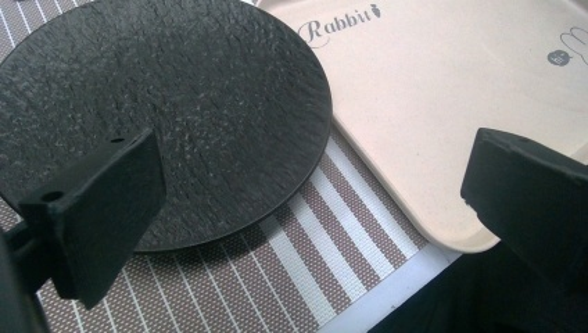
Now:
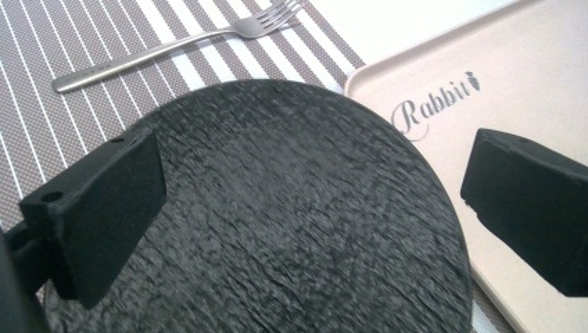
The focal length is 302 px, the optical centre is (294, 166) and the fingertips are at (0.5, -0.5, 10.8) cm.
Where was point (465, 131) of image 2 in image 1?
[362, 45]
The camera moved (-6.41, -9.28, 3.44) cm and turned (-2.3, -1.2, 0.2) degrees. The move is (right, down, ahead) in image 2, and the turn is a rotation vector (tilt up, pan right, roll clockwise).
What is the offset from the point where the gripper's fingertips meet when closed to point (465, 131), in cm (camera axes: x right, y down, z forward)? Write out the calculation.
In image 1: (362, 45)
Lens distortion: small
Without the rotation = (362, 45) rotated by (2.3, 1.2, -0.2) degrees = (369, 30)
Shift in y = 30 - 131 = -101 px
Pixels from centre = 30 - 166 = -136 px
Depth = (focal length * move down - pixels from centre * move ahead) / shift = (302 * (-9.28) - (-136) * 3.44) / (-101) = (-2802.56 - (-467.84)) / (-101) = -2334.72 / (-101) = 23.1 cm
Right of the camera: about 13.2 cm
Down from the camera: about -2.8 cm
From the fingertips = (right, down, depth) - fingertips = (13.2, -2.8, 23.1) - (0.5, -0.5, 10.8) = (12.7, -2.3, 12.3) cm
Between the fingers? no
